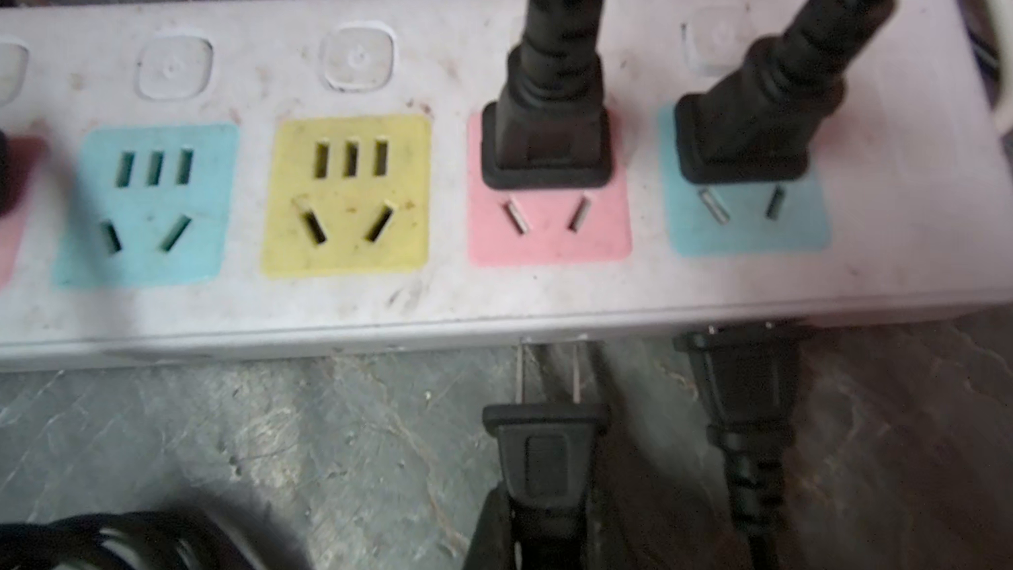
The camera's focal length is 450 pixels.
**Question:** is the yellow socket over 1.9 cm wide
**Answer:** Yep

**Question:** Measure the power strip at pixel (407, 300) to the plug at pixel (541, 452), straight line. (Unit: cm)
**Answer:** Around 3.8 cm, point to point.

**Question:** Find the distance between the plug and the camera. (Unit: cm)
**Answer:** I'd estimate 8.5 cm.

